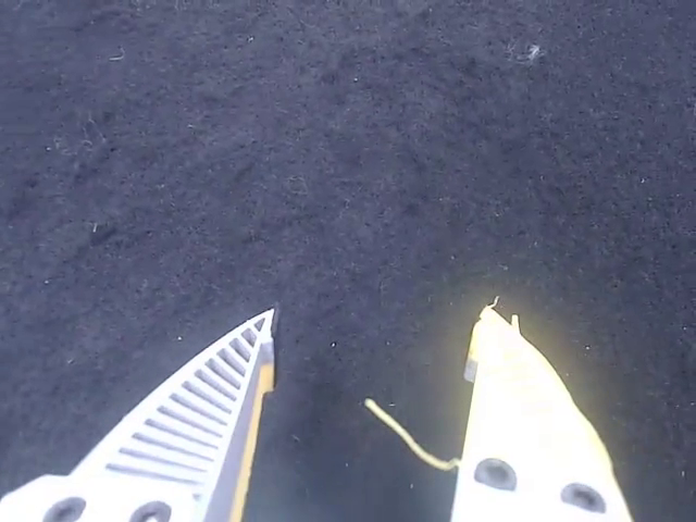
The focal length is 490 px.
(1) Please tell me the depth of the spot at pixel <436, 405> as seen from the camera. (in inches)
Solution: 6.4 in
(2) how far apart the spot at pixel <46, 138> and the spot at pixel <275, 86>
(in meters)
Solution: 0.083 m
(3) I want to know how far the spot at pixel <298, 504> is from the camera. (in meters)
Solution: 0.144 m
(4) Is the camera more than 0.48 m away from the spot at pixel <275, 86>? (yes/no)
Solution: no
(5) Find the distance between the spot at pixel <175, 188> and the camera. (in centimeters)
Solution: 17.0 cm
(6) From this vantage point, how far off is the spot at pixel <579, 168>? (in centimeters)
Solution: 21.0 cm
